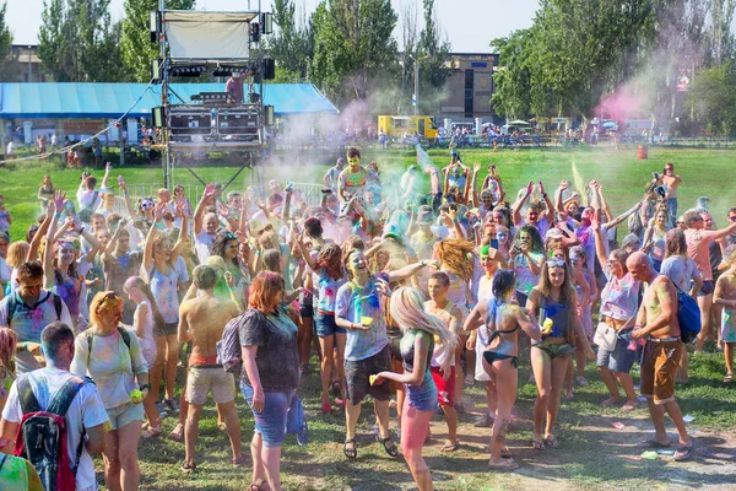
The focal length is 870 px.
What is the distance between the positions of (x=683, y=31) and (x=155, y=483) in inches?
1155

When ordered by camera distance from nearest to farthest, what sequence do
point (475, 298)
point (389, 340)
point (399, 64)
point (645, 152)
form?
point (389, 340) → point (475, 298) → point (645, 152) → point (399, 64)

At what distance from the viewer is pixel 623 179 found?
2686 centimetres

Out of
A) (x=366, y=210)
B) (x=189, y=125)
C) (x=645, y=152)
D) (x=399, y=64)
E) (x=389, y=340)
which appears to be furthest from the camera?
(x=399, y=64)

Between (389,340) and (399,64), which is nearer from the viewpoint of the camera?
(389,340)

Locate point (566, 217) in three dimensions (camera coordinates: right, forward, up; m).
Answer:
(2.26, 9.90, 0.31)

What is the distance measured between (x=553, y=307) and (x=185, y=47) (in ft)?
36.4

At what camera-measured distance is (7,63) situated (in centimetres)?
6869

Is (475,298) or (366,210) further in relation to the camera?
(366,210)

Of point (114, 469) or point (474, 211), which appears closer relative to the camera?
point (114, 469)

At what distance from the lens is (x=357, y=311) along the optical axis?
6219 millimetres

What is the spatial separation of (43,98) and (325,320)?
3217 centimetres

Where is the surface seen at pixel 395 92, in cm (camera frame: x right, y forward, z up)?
(187, 5878, 1034)

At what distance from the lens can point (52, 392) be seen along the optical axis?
4.09 m

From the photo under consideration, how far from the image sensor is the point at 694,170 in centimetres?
2973

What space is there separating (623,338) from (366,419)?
2.23 meters

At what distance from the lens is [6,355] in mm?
4309

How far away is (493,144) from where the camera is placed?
1620 inches

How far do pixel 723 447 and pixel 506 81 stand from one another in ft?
205

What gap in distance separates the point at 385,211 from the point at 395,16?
46.1 metres

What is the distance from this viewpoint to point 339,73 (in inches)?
2069

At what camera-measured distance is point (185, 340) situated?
597 cm

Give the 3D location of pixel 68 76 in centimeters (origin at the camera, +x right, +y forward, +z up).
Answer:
(-2045, 5919, 1150)
